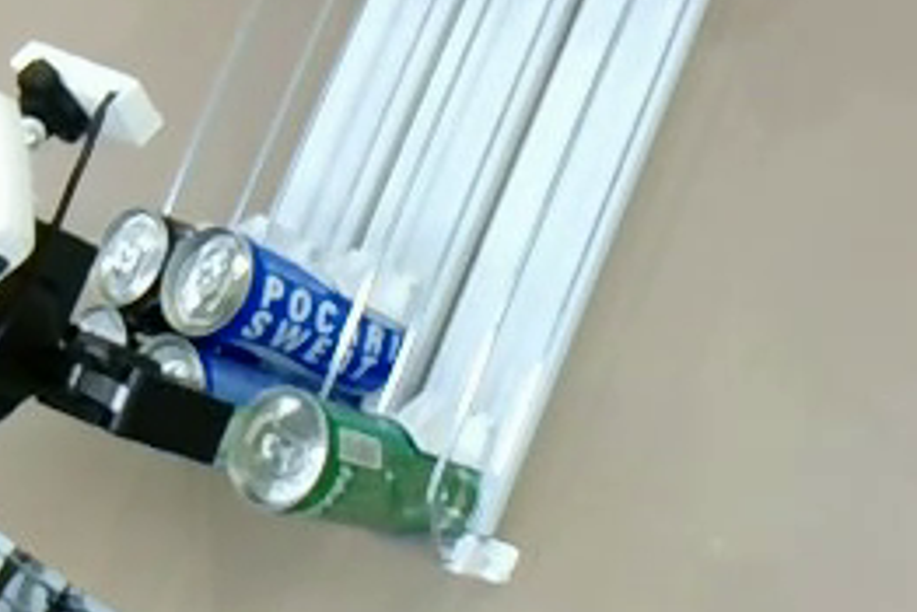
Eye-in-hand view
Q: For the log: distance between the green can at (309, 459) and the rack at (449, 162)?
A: 22.9 cm.
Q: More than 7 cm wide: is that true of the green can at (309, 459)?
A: No.
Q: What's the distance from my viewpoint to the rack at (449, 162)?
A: 67.4 cm.
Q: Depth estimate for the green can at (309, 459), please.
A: 51.2 cm.
